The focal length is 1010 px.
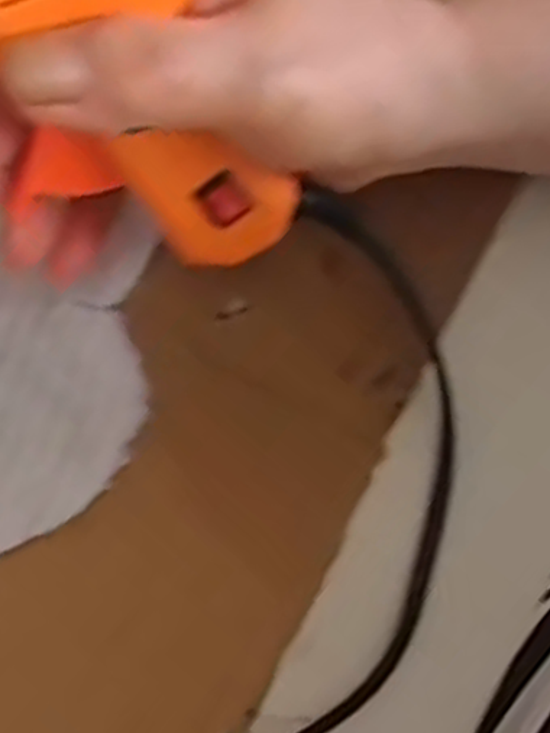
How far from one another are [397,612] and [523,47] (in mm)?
149

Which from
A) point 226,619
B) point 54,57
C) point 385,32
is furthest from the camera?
point 226,619

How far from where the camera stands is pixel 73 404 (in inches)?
10.75

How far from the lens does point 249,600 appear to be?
268mm

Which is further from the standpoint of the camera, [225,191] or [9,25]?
[225,191]

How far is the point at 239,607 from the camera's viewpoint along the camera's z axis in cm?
26.7

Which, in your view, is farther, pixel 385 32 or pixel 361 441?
pixel 361 441

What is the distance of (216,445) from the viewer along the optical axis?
10.96 inches

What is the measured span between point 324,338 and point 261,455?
0.126 ft

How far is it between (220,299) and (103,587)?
87mm

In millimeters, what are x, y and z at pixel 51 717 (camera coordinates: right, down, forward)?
(-57, 89, 252)

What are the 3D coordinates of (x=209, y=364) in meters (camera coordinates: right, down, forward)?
(-0.019, -0.001, 0.283)

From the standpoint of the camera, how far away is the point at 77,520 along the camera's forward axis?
0.872 feet

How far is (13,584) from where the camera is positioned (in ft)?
0.847

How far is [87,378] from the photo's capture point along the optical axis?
275 millimetres

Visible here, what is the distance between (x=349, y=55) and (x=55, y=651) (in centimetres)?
16.3

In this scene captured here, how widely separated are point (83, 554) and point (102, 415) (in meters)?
0.038

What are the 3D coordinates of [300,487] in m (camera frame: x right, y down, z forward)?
(0.006, 0.033, 0.279)

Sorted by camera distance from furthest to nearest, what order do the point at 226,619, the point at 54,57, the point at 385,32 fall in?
the point at 226,619, the point at 385,32, the point at 54,57

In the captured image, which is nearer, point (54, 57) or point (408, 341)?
point (54, 57)

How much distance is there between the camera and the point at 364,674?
0.270 meters

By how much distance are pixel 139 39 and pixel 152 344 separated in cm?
10.1

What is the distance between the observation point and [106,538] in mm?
266
